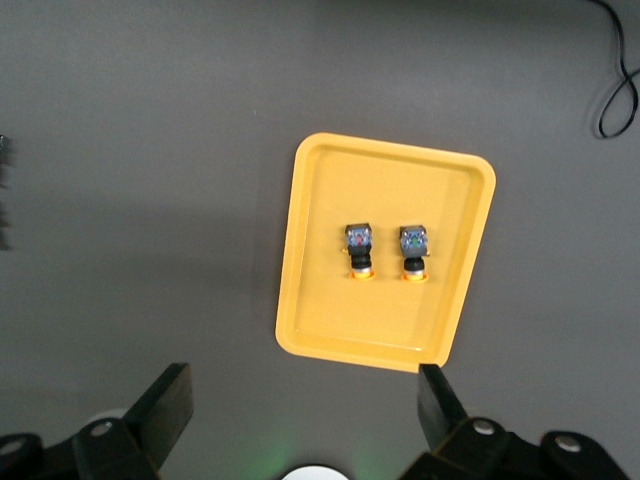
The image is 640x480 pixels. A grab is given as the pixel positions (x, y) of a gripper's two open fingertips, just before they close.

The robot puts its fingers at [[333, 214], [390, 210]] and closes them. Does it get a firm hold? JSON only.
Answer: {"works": false, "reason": "misses"}

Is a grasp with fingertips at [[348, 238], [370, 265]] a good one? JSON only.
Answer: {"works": false, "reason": "too_narrow"}

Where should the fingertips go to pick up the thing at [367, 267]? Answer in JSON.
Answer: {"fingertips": [[341, 251], [377, 247]]}

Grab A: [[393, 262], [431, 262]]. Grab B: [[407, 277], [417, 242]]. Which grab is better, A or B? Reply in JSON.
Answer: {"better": "A", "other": "too_narrow"}

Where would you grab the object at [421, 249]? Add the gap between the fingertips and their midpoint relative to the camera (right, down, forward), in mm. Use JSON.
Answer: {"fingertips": [[393, 253], [434, 250]], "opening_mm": 58, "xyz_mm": [131, 15, 556]}

